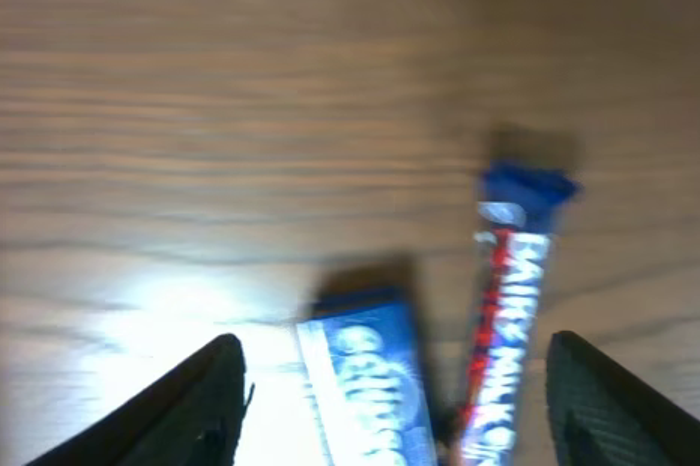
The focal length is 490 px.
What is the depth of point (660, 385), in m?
0.21
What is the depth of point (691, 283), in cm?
20.2
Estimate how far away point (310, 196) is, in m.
0.19
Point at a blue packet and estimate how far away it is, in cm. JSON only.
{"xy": [358, 340], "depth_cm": 17.6}
